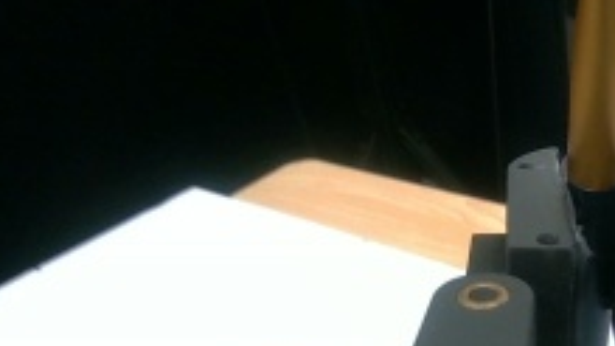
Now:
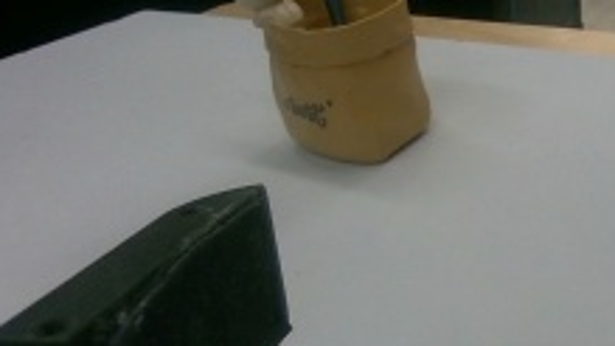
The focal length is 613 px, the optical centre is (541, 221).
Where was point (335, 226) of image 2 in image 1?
out of view
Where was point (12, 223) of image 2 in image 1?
out of view
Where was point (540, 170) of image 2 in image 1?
out of view
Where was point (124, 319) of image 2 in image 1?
on the gripper
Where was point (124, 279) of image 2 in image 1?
on the gripper
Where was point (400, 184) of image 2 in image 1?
out of view
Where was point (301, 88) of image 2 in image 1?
out of view
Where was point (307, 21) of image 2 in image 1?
out of view
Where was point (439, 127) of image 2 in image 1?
out of view
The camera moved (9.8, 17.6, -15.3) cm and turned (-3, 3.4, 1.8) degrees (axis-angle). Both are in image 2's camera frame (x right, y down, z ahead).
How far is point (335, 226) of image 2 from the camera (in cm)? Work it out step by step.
Match in image 1: out of view, so can't triangulate
Estimated depth ~ 29.1 cm
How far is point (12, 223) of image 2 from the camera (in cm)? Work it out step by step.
Match in image 1: out of view, so can't triangulate
Estimated depth ~ 32.0 cm
